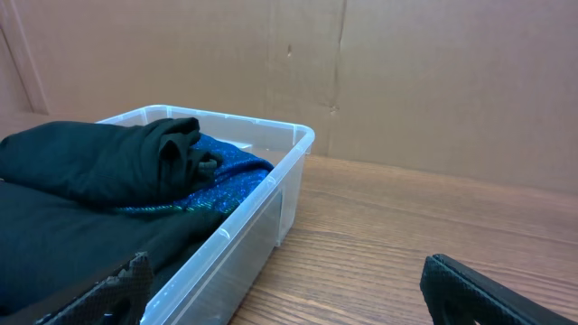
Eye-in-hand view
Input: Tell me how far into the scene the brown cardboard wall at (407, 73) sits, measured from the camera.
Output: about 54.4 cm
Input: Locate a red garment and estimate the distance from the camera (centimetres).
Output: There isn't a red garment in this view.
